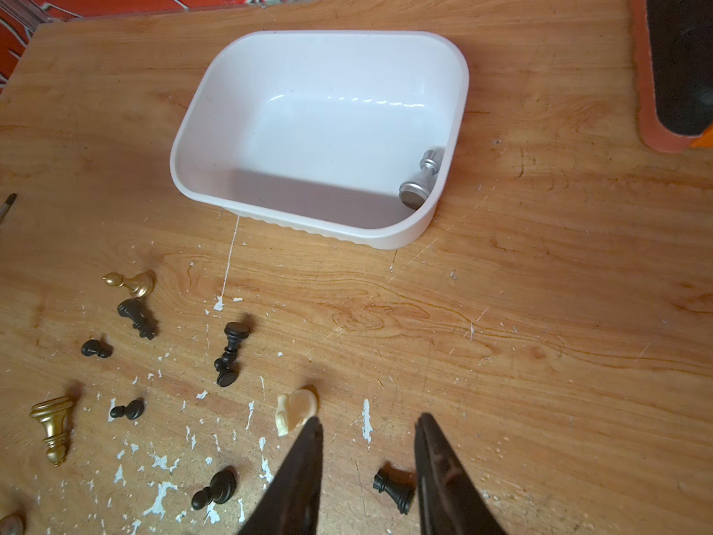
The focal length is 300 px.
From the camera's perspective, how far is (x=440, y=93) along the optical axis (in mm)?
257

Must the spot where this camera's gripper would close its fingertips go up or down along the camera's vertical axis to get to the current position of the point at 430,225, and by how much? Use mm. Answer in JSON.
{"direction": "up", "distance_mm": 83}

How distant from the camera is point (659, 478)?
178 mm

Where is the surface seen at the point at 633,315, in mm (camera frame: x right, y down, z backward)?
(194, 32, -201)

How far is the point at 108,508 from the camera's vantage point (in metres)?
0.282

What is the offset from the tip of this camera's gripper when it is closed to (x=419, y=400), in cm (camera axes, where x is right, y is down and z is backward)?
(4.3, 4.6, -13.2)

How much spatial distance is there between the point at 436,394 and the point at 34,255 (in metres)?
0.512

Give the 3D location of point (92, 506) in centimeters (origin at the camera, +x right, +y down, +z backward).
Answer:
(-23.8, 20.2, -28.7)

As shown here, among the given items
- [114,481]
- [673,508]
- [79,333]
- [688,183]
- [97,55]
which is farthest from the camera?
[97,55]

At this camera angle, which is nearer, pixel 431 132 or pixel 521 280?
pixel 521 280

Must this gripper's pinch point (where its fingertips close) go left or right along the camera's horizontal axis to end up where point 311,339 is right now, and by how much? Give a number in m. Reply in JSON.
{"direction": "left", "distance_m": 0.044}

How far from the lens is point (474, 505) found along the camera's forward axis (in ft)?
0.203

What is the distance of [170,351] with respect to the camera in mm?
305

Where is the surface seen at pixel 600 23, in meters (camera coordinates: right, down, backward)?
(0.224, -0.208, -0.258)

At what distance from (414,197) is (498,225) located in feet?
0.241

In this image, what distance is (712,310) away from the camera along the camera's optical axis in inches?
7.42

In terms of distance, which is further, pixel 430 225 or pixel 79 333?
pixel 79 333

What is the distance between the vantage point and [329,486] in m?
0.233

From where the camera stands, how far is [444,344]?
233 millimetres

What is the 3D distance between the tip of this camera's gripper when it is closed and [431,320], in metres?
0.154

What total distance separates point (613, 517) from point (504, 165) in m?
0.240

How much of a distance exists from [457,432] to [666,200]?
0.734 ft

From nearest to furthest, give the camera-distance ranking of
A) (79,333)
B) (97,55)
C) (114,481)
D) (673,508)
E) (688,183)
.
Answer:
(673,508), (688,183), (114,481), (79,333), (97,55)

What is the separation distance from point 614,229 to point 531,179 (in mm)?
69

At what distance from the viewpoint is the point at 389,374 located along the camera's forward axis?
239mm

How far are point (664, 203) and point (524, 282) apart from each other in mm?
114

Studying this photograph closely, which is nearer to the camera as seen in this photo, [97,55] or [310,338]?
[310,338]
